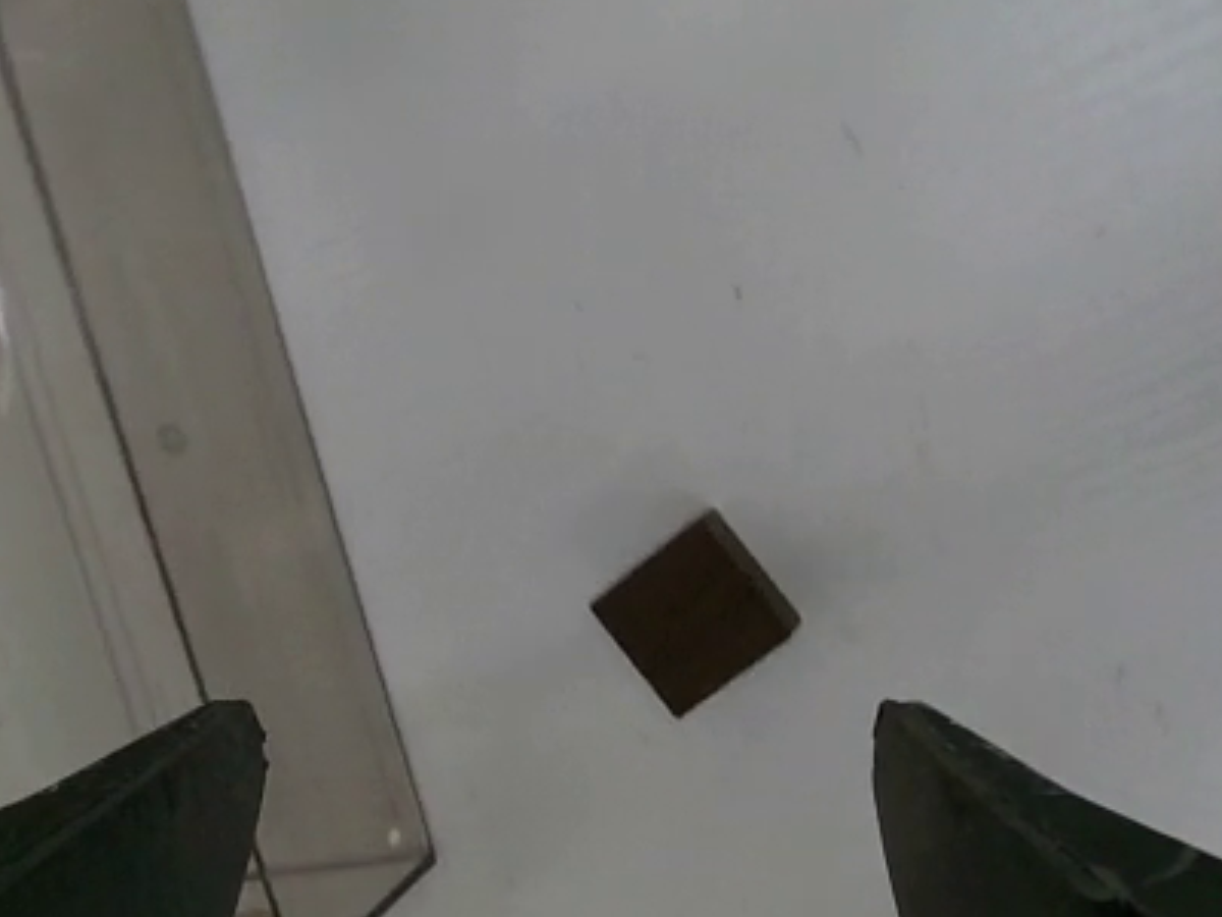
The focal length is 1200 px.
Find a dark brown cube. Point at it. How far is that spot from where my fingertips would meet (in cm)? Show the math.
Where the fingertips would meet: pixel (557, 728), depth ≈ 14.9 cm
Dark brown cube: pixel (701, 609), depth ≈ 23.3 cm
Forward = object depth - fingertip depth = 23.3 - 14.9 = 8.4 cm
Right of the fingertips ≈ 2.5 cm
Down from the fingertips ≈ -1.4 cm
Total distance = sqrt(forward^2 + right^2 + down^2) = sqrt(8.4^2 + 2.5^2 + (-1.4)^2) = 8.9 cm
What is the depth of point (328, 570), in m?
0.265
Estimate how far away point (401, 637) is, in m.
0.269
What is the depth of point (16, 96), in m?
0.204
